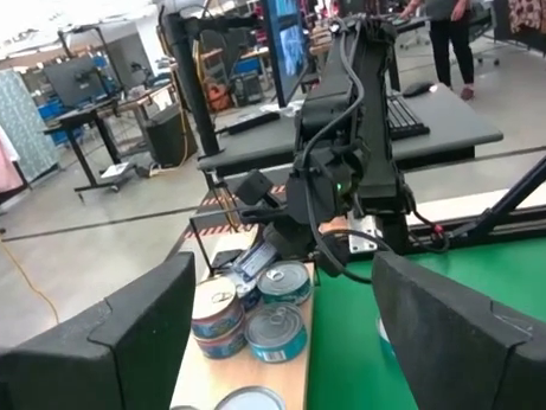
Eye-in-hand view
I'd like to know the width of the bluish-sided tin at x=275, y=331. [mm] No need to be exact.
Answer:
79 mm
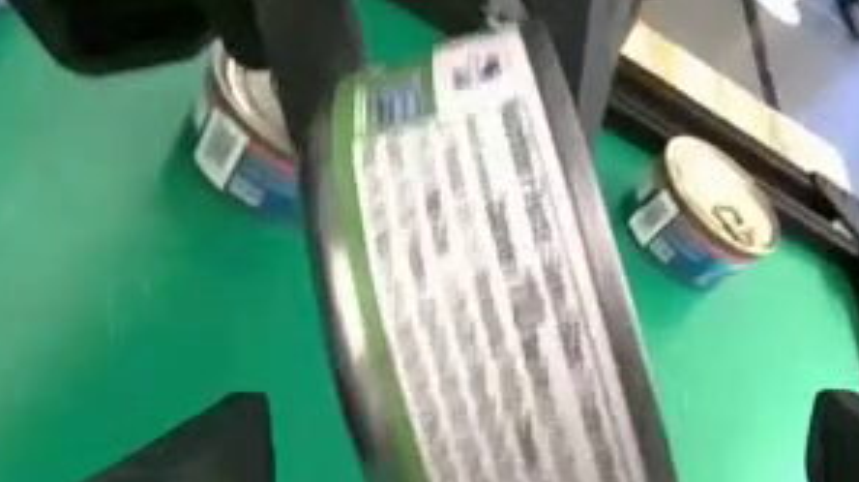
I'd like to know the width of the blue-sided can at x=700, y=219. [mm] No need to be exact.
Answer:
75 mm
